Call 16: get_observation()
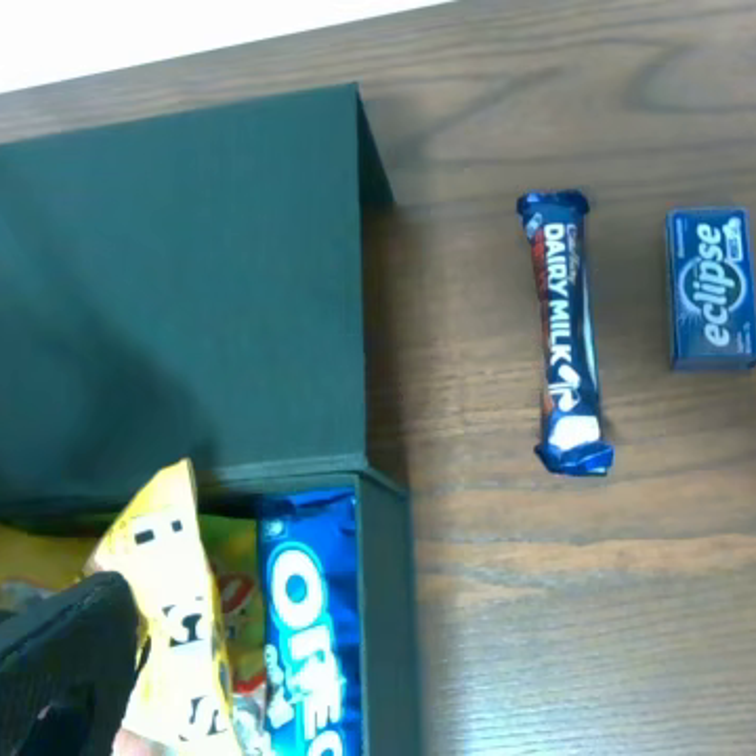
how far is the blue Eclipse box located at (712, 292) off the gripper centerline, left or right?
I'd say 118 millimetres to the right.

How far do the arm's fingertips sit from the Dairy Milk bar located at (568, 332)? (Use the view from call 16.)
It measures 234 millimetres.

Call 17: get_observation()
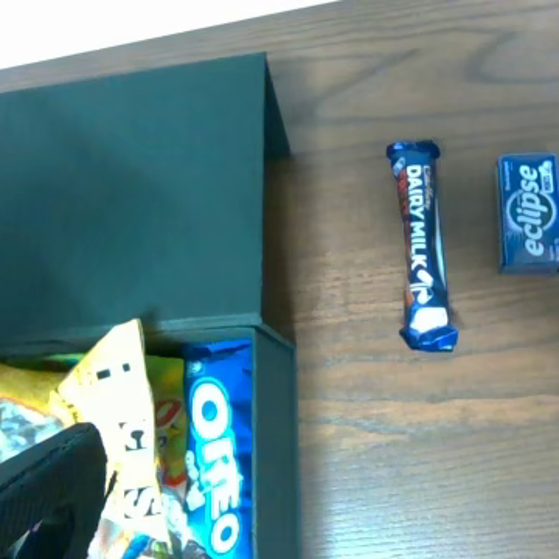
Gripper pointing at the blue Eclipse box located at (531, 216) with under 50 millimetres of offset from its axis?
no

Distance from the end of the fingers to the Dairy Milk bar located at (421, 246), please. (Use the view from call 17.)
234 millimetres.

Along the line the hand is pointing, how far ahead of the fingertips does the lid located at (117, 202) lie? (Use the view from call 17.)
Estimated 218 millimetres.

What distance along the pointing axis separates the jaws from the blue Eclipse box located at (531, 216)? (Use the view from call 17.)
236 millimetres along the approach axis.

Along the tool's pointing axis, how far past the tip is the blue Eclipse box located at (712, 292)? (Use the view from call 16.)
Close to 236 millimetres.

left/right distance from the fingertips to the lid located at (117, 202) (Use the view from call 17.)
Something like 136 millimetres to the left.

